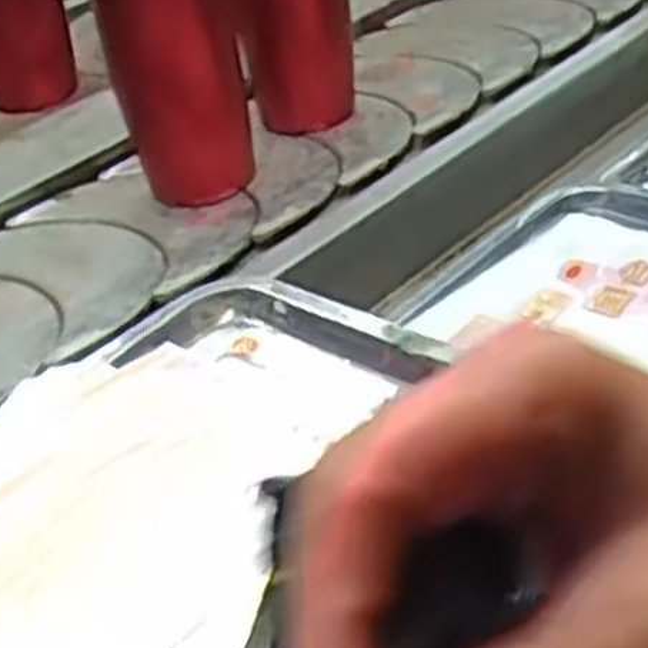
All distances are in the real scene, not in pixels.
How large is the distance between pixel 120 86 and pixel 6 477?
328 mm

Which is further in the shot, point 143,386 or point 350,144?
point 350,144

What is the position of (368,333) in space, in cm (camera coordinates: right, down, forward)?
(2.1, 0.4, 52.0)

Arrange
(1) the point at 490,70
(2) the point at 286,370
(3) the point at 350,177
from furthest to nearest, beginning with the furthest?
(1) the point at 490,70, (3) the point at 350,177, (2) the point at 286,370

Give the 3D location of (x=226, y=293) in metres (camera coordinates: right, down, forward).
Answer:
(-0.050, -0.016, 0.574)

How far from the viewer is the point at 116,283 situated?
2.201ft

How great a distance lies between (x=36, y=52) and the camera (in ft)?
3.00

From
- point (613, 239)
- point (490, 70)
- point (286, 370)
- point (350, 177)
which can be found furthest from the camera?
point (490, 70)

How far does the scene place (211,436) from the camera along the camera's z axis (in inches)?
20.09

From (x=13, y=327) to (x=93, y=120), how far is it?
27.3 centimetres

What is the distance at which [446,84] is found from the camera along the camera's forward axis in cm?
84.7

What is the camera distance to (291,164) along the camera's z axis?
75.5 centimetres

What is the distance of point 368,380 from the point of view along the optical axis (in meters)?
0.51

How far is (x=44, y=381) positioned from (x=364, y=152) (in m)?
0.32

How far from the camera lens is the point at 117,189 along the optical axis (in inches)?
30.96

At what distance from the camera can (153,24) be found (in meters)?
0.70

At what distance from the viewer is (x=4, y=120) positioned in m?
0.93

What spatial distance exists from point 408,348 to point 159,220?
0.28 meters

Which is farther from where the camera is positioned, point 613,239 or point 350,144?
point 350,144

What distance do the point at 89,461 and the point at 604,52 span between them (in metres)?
0.51

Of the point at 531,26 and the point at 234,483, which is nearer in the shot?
the point at 234,483

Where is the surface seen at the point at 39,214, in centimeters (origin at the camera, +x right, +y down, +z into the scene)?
(-19.5, -7.5, 76.2)

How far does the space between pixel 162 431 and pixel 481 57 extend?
49.2cm
